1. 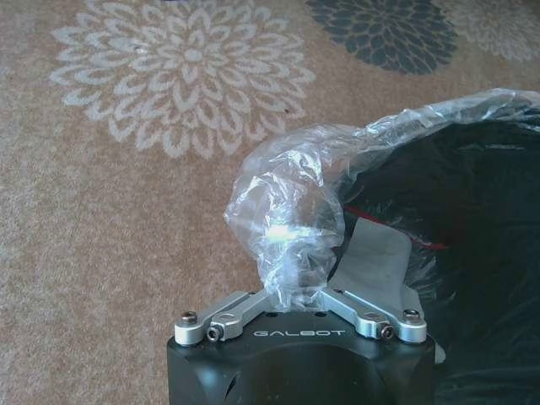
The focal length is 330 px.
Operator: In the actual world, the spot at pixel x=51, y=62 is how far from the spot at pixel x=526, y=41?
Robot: 1078 mm
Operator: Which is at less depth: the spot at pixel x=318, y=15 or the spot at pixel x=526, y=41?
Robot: The spot at pixel x=318, y=15
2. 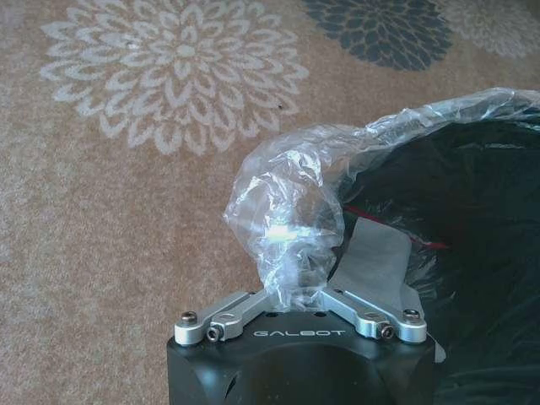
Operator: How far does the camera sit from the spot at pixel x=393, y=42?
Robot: 735 mm
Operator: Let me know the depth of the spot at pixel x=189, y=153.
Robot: 505 mm
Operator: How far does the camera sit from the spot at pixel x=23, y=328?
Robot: 367 mm
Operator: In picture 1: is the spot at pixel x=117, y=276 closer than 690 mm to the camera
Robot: Yes
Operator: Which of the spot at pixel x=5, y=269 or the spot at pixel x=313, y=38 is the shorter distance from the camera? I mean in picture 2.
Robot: The spot at pixel x=5, y=269
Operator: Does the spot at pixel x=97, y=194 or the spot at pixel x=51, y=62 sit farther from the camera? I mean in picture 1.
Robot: The spot at pixel x=51, y=62
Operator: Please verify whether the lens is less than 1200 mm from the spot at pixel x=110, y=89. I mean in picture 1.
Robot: Yes
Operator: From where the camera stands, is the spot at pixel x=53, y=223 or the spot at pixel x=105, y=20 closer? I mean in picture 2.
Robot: The spot at pixel x=53, y=223
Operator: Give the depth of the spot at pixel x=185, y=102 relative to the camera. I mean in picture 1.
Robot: 549 mm
